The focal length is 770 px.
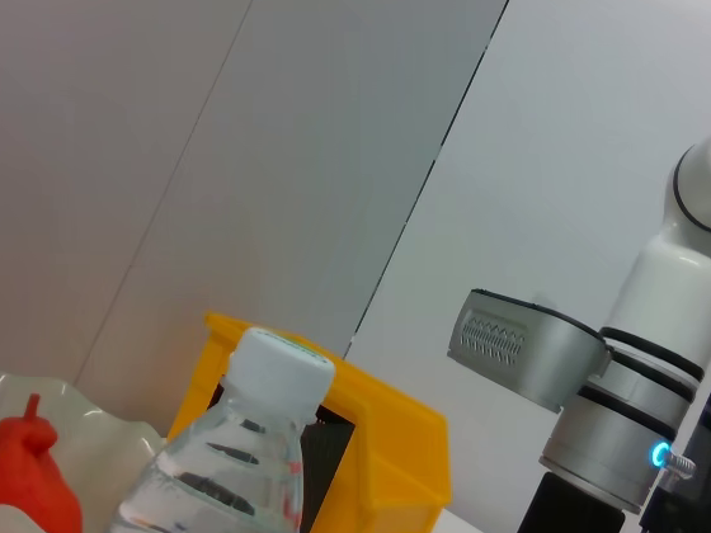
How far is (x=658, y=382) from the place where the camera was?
0.47 m

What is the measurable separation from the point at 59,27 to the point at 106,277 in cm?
19.5

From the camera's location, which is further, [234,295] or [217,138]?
[234,295]

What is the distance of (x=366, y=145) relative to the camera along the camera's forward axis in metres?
0.84

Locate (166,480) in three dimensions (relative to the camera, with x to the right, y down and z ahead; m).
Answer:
(-0.057, 0.065, 0.236)

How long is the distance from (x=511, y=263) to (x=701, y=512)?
1168 millimetres

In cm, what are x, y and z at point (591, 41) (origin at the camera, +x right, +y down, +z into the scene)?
(28.2, -27.1, 92.8)

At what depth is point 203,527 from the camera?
0.23 m

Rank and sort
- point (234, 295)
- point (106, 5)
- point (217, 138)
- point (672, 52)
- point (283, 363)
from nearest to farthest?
point (283, 363) → point (106, 5) → point (217, 138) → point (234, 295) → point (672, 52)

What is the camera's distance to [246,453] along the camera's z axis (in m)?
0.23

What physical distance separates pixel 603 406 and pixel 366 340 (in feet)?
1.73

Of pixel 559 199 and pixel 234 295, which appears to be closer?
pixel 234 295

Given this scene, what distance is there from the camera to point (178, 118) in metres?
0.61

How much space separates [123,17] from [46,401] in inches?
10.36

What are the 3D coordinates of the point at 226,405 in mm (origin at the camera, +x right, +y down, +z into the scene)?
(-39, 42, 235)

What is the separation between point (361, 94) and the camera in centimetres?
79.4

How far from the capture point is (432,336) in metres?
0.95

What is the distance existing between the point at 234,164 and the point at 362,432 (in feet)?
0.88

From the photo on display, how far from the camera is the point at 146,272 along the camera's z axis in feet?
2.11

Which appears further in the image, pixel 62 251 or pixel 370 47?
pixel 370 47

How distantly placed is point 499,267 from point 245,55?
0.43m

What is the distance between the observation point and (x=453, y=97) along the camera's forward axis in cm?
95.9

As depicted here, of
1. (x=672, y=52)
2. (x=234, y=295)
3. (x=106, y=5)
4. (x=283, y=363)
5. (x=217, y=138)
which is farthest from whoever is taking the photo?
(x=672, y=52)
